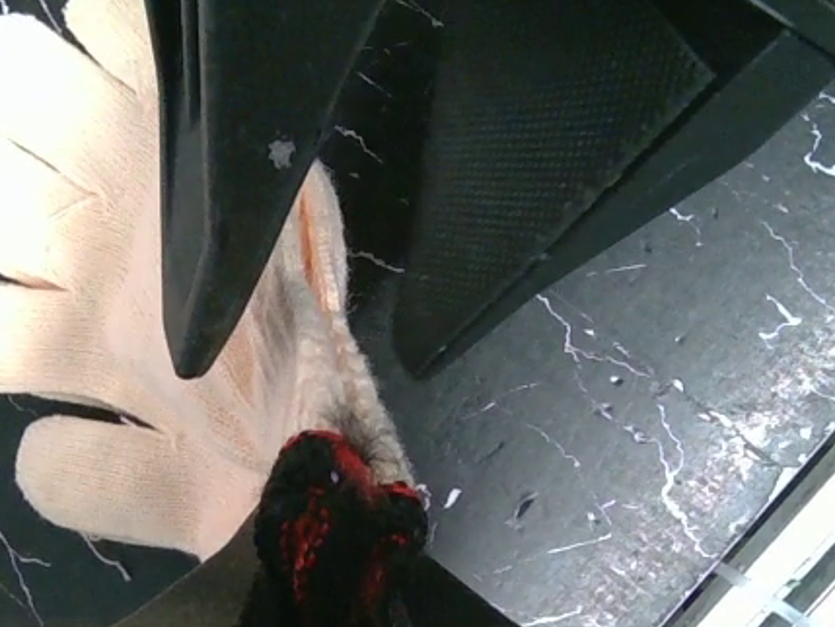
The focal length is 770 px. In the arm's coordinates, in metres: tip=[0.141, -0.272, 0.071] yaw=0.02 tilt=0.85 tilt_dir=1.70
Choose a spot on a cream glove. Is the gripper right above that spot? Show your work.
Cream glove: pixel (41, 189)
Going straight down, the gripper lands at: (360, 471)
Offset right in the image ≈ -0.089 m
Offset up in the image ≈ 0.079 m
Image right, in the arm's axes = (cos(yaw), sin(yaw)) = (cos(0.02), sin(0.02)) = (1.000, 0.020)
Image up, in the arm's axes = (-sin(yaw), cos(yaw)) = (-0.020, 1.000)
Move = offset right × image right + offset up × image up = -0.089 × (1.000, 0.020) + 0.079 × (-0.020, 1.000) = (-0.091, 0.077) m
Target = tip + move = (0.141, -0.272) + (-0.091, 0.077) = (0.050, -0.195) m
Length of the move = √((-0.091)² + 0.077²) = 0.119 m
Lined up (within 0.02 m)? 0.119 ≥ 0.02, so no
